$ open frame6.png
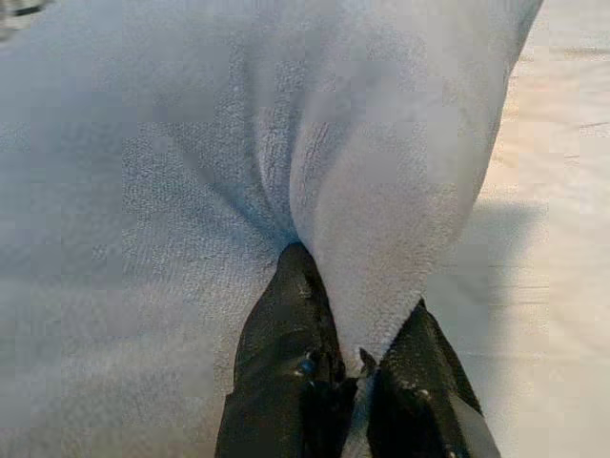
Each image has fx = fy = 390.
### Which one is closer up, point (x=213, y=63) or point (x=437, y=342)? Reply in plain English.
Should be point (x=437, y=342).

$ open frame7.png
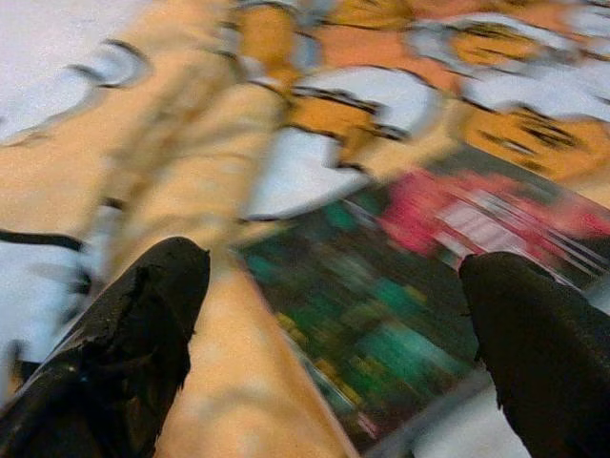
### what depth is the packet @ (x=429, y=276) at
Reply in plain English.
Depth: 21.4 cm.

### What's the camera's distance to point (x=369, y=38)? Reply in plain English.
I'd say 47.8 cm.

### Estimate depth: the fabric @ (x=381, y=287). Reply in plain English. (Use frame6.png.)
It's roughly 6.4 cm from the lens.

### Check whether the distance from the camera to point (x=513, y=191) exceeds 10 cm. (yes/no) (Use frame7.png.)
yes

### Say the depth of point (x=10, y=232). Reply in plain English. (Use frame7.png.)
The depth is 20.2 cm.

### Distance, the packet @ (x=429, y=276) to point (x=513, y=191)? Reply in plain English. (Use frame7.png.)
Straight line: 9.8 cm.

